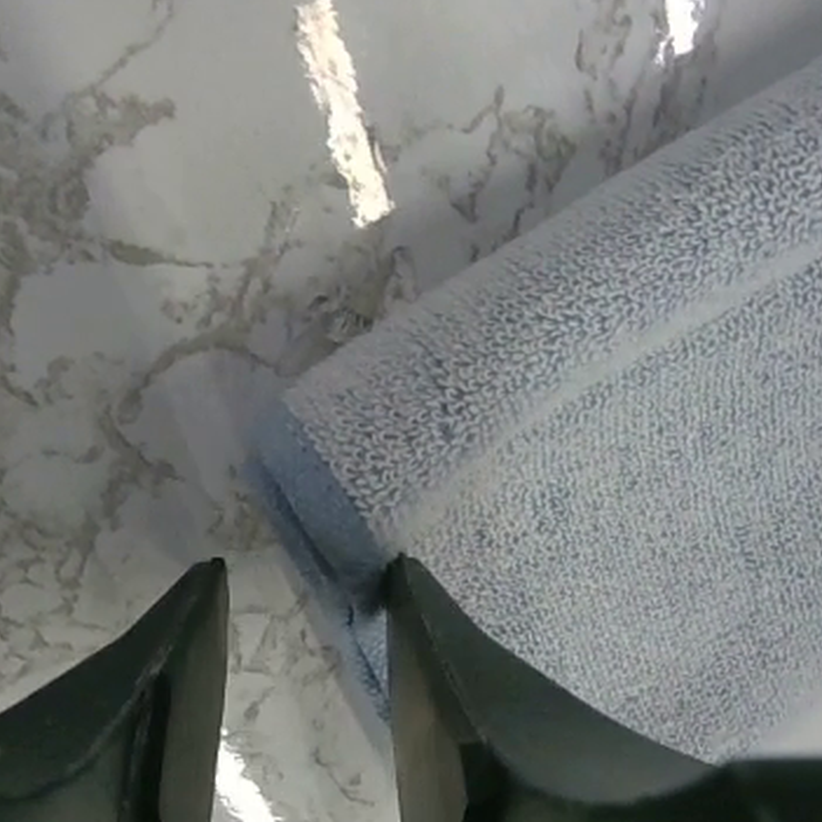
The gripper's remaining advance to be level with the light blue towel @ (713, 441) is 0.8 inches.
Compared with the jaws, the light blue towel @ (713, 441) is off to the right.
